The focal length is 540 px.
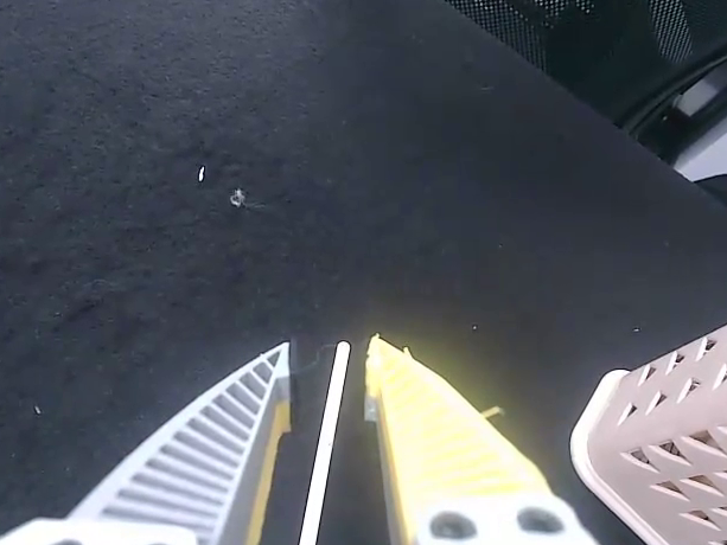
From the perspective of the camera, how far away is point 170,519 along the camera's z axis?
77 millimetres

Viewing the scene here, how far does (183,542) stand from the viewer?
0.234 feet

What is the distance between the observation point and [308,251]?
25.1cm

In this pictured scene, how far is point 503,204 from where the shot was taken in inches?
12.31

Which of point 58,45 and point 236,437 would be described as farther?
point 58,45

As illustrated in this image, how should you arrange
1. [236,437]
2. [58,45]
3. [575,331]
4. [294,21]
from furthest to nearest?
[294,21], [575,331], [58,45], [236,437]

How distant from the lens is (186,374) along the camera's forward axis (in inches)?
8.08

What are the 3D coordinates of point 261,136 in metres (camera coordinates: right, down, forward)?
(-0.052, -0.069, 0.271)

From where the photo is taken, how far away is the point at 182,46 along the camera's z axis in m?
0.278

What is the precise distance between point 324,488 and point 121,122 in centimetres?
18.3

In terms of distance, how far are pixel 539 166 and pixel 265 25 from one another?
0.185 metres

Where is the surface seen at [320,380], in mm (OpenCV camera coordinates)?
(-18, 45, 224)

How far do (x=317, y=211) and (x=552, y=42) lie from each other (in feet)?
1.416

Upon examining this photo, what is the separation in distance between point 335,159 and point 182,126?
0.077 meters

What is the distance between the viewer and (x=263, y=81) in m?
0.289

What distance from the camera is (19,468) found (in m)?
0.173

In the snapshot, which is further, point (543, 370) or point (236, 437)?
point (543, 370)

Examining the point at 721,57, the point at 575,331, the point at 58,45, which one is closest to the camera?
the point at 58,45

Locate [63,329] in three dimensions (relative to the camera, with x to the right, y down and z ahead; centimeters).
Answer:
(-11.0, 2.1, 19.7)

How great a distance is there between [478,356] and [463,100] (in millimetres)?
171

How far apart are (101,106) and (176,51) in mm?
54

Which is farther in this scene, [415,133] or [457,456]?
[415,133]

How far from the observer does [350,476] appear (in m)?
0.210
